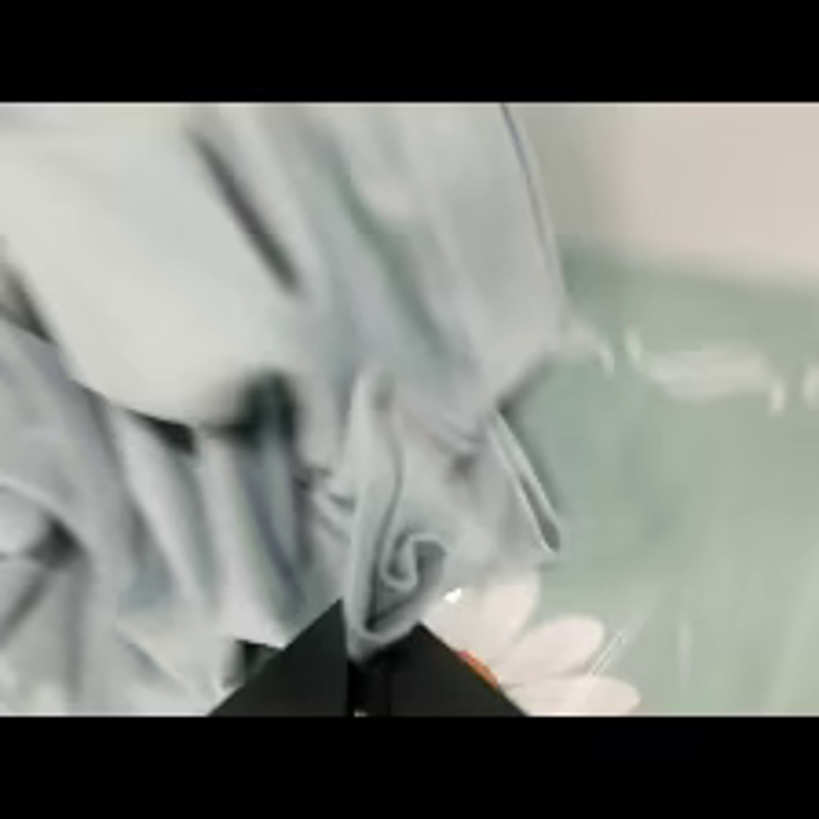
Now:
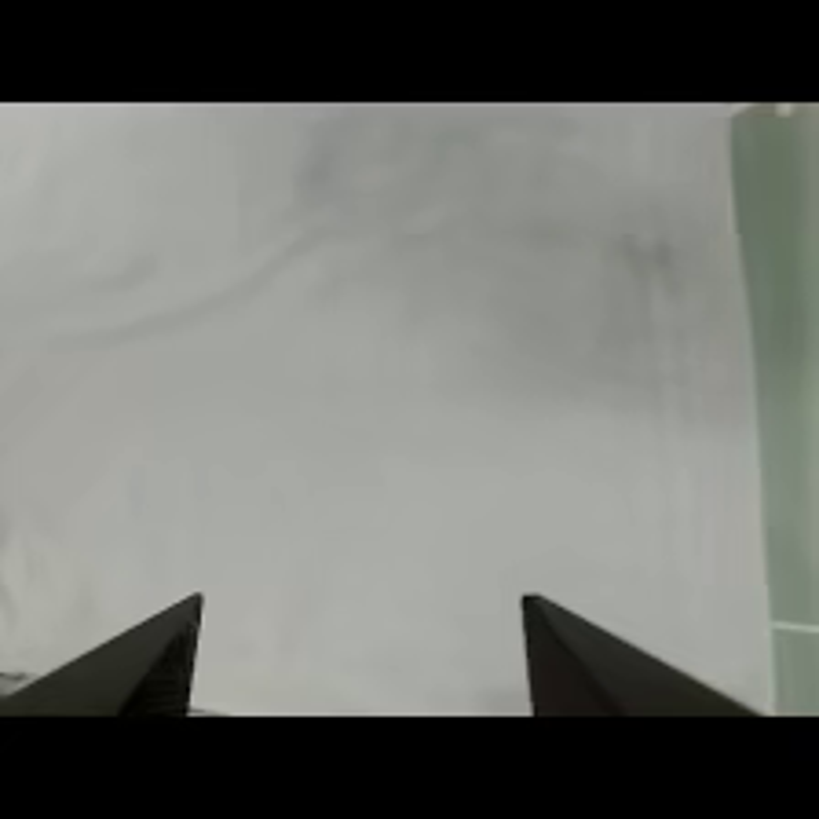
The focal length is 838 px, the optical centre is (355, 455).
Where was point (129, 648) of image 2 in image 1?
on the gripper
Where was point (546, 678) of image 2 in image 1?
on the gripper
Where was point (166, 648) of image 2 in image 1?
on the gripper
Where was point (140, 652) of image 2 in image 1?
on the gripper
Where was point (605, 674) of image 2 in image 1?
on the gripper
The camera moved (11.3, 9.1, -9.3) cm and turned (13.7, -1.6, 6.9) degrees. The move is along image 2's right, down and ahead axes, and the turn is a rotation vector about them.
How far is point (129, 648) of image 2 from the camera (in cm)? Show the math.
Match in image 1: it moves with the camera, so can't triangulate
Depth by eye ≈ 15.9 cm
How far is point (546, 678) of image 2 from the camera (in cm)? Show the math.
Match in image 1: it moves with the camera, so can't triangulate
Depth by eye ≈ 18.0 cm
